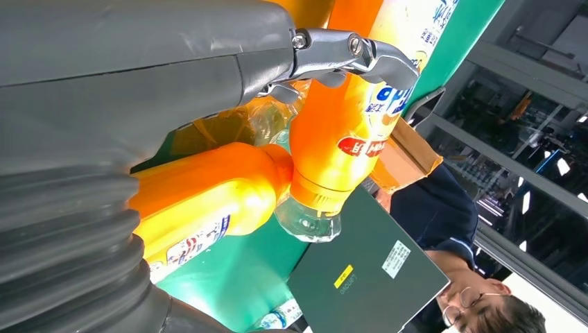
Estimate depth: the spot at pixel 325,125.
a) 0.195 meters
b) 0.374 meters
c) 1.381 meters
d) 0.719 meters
a)
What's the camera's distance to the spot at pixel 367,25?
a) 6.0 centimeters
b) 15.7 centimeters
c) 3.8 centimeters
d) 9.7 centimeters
b)
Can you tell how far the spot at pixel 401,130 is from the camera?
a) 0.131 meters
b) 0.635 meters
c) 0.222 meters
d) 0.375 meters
d)
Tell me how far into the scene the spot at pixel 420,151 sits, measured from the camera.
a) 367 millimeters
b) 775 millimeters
a)
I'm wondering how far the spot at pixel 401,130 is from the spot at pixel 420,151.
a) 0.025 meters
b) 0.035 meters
b)
